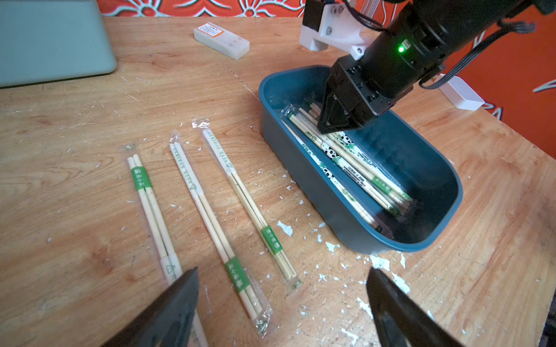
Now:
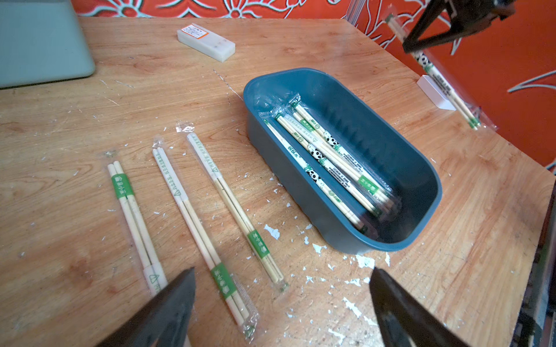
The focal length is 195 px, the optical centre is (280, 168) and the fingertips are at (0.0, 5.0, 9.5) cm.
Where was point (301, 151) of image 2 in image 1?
[315, 149]
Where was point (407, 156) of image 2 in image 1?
[425, 156]
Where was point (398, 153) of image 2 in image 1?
[415, 153]
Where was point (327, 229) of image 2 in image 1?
[340, 227]
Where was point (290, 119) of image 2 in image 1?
[302, 118]
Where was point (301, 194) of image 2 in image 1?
[315, 191]
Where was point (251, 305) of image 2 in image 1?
[264, 300]
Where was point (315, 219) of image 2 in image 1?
[329, 217]
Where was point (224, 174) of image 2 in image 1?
[238, 170]
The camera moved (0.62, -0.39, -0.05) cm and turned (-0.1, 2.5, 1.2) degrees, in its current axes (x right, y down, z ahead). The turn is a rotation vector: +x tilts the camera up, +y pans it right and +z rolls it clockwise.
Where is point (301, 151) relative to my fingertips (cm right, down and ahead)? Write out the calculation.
In image 1: (315, 149)
Lens distortion: small
Without the rotation = (315, 149) rotated by (0.1, -2.5, -1.2) degrees = (306, 148)
Disparity in x = 306 - 301 = 5 px, too small to triangulate
Depth by eye: about 28.9 cm
Right of the camera: about 3.2 cm
Down from the camera: about -2.3 cm
From the fingertips = (right, down, depth) - fingertips = (3.2, -2.3, 28.9) - (0.0, 5.0, 9.5) = (3.2, -7.3, 19.4) cm
Between the fingers? no
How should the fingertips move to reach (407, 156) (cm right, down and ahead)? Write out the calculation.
In image 1: (425, 156)
Lens distortion: small
Without the rotation = (425, 156) rotated by (0.1, -2.5, -1.2) degrees = (412, 153)
Disparity in x = 412 - 407 = 5 px, too small to triangulate
Depth by eye: about 26.1 cm
Right of the camera: about 17.0 cm
Down from the camera: about -1.4 cm
From the fingertips = (right, down, depth) - fingertips = (17.0, -1.4, 26.1) - (0.0, 5.0, 9.5) = (17.0, -6.4, 16.6) cm
Between the fingers? no
